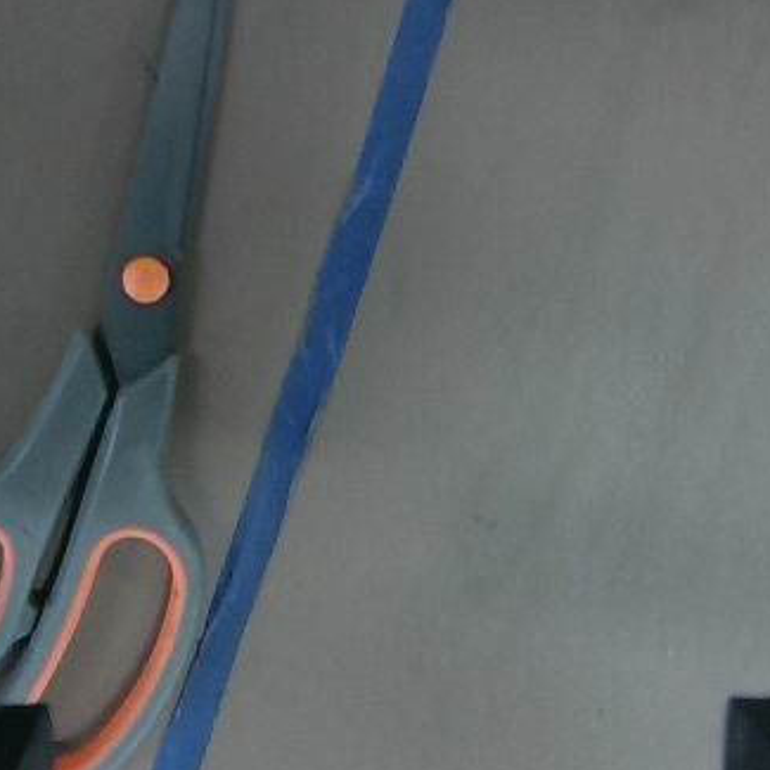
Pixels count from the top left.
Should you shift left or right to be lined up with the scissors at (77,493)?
left
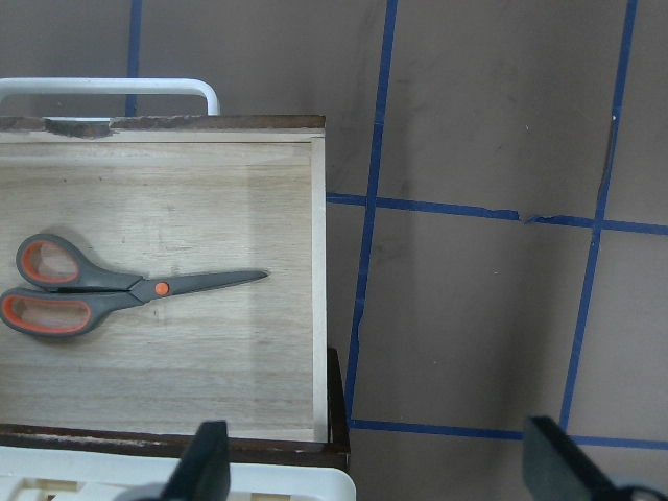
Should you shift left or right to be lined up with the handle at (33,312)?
left
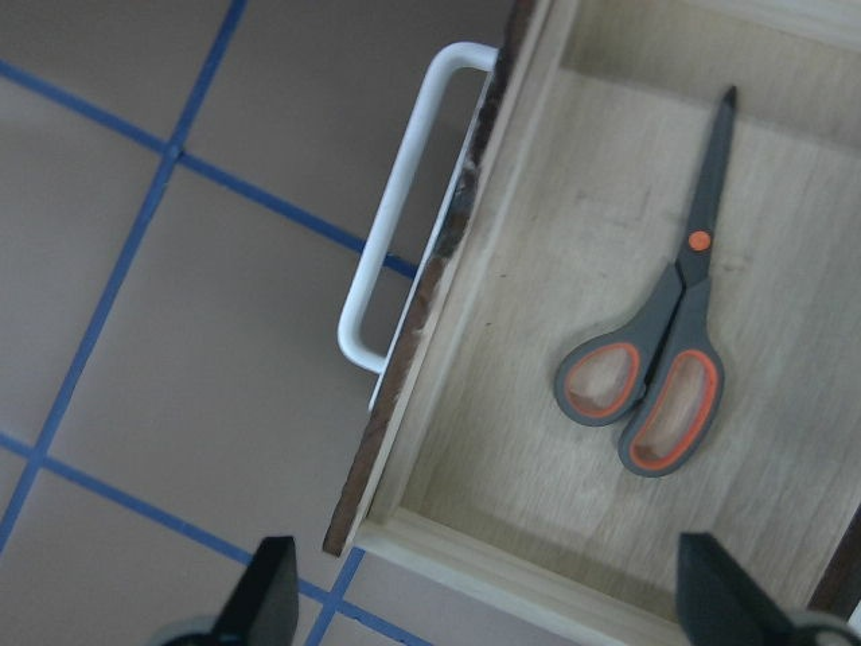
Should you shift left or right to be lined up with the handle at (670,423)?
right
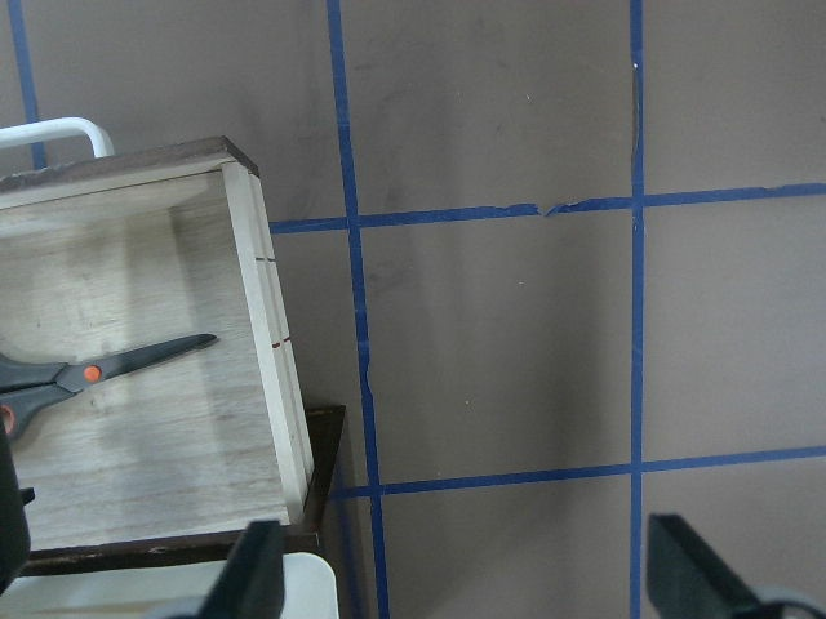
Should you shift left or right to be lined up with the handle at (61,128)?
left
